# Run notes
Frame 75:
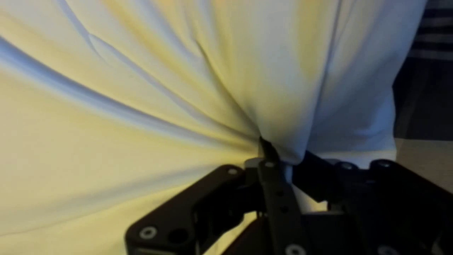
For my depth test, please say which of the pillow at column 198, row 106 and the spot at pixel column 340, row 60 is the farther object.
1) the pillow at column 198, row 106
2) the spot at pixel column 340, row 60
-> 1
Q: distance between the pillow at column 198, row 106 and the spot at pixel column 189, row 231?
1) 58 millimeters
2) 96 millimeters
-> 2
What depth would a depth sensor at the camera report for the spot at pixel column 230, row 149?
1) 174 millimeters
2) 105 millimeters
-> 1
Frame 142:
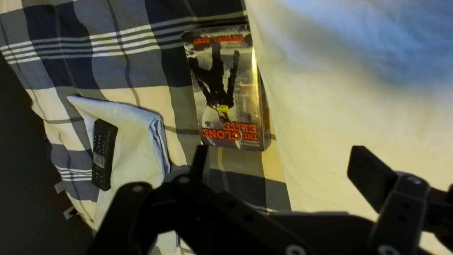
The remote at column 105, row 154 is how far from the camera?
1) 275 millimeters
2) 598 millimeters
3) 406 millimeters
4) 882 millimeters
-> 2
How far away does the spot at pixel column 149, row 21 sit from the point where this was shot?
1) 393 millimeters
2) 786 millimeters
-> 1
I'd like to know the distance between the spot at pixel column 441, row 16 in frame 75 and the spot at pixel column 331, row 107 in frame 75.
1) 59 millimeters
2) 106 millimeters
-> 2
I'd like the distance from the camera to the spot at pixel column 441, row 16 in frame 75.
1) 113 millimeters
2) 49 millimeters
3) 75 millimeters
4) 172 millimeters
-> 4
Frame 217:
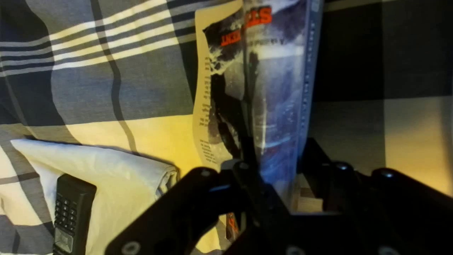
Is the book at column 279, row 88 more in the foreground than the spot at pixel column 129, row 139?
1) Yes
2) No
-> 1
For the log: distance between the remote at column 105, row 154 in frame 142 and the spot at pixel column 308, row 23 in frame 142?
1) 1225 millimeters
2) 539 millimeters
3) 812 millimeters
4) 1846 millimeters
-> 2
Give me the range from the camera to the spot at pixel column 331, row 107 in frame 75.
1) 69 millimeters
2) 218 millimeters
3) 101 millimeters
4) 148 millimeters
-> 4
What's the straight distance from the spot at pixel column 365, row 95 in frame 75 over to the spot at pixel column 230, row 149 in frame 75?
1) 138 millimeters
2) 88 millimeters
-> 2
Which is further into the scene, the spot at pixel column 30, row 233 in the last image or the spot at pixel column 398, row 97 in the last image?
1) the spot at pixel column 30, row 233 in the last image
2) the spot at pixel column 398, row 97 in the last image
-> 1
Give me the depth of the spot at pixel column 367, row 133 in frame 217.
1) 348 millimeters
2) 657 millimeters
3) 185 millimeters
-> 3
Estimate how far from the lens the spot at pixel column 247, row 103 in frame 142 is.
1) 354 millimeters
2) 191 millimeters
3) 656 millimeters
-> 1
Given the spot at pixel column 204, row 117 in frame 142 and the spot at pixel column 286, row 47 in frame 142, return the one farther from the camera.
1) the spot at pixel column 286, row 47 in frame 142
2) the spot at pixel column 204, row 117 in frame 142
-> 2
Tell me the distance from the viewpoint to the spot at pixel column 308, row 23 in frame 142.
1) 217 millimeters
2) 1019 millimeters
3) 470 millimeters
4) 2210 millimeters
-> 1
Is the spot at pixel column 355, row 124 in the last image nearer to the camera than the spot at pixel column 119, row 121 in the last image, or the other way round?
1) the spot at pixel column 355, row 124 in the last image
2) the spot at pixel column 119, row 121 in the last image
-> 1
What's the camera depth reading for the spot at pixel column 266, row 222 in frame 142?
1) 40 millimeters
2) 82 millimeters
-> 2
